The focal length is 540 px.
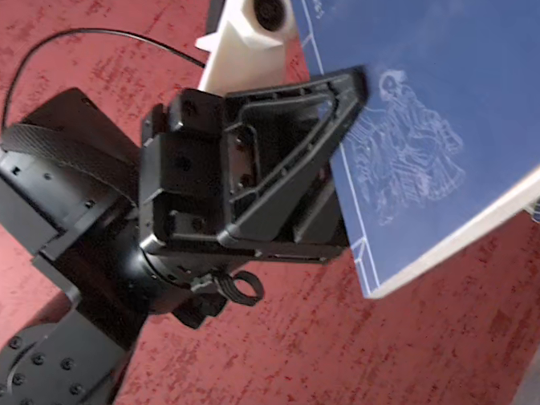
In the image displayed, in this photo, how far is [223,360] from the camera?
0.727m

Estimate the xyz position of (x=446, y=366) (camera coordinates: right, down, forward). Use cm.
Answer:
(25.0, 21.7, 74.9)

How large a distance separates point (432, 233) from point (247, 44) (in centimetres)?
16.5

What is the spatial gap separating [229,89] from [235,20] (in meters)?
0.034

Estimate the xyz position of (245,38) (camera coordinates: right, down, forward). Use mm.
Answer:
(-11, -82, 296)

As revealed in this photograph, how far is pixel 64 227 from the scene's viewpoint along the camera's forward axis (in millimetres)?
324

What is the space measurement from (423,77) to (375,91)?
26 mm

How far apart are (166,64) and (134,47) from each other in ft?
0.127

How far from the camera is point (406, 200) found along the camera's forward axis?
0.187 metres

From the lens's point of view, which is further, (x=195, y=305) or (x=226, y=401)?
(x=226, y=401)

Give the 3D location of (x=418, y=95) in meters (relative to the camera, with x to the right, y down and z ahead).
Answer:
(0.053, -0.036, 0.187)

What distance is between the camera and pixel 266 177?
0.252 m

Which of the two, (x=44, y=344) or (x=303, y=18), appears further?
(x=44, y=344)

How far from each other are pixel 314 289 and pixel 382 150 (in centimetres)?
54.2

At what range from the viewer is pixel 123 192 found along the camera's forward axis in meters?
0.315

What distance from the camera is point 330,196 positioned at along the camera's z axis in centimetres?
24.2

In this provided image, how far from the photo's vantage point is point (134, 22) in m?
0.694

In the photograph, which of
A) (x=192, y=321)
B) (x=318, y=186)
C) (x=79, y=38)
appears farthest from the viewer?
(x=79, y=38)

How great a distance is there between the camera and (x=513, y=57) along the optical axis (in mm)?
153

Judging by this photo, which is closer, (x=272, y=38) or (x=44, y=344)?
(x=272, y=38)

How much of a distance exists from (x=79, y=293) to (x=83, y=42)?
438 mm

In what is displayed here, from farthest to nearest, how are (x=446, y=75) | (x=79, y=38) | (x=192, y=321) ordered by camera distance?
1. (x=79, y=38)
2. (x=192, y=321)
3. (x=446, y=75)

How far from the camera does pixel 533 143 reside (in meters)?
0.145
